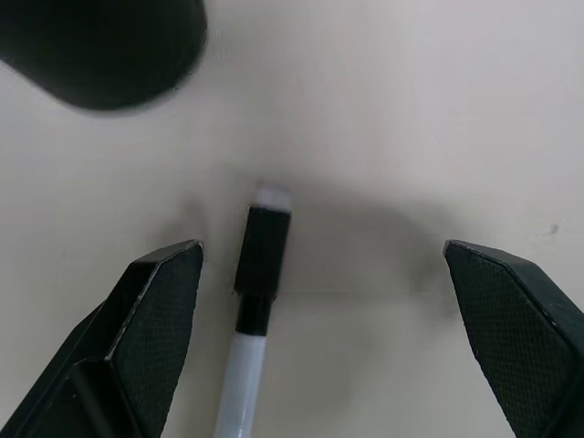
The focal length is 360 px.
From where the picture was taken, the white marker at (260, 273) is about 10 centimeters away.
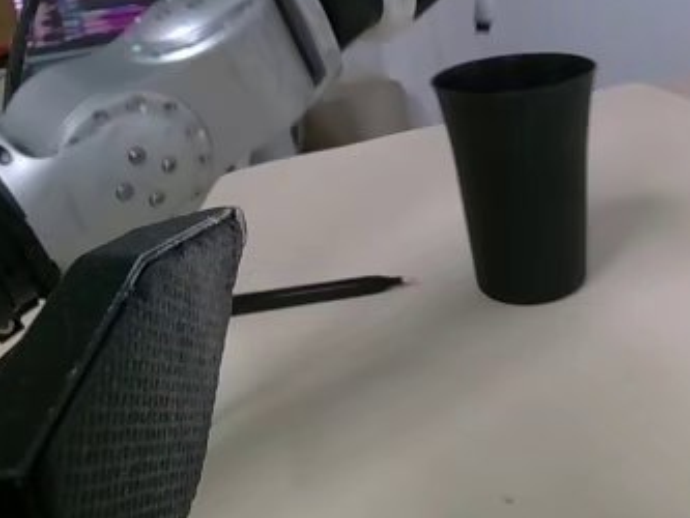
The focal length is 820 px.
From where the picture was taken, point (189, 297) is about 9 centimeters away.
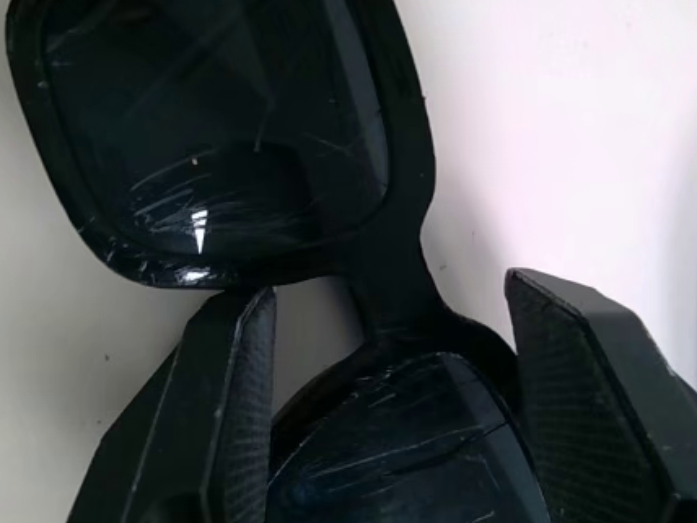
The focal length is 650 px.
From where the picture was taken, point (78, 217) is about 8 centimeters away.
